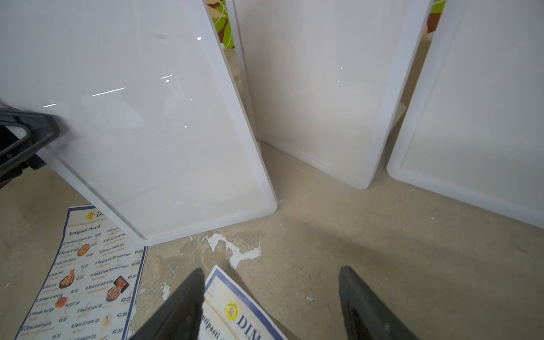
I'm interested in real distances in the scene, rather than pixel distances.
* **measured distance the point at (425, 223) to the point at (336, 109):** 12 centimeters
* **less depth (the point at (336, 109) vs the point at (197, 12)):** the point at (197, 12)
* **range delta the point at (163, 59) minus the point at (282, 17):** -3 centimeters
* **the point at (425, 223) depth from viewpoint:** 16 centimeters
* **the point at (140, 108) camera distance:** 14 centimeters
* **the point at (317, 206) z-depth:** 20 centimeters
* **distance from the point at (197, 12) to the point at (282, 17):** 7 centimeters
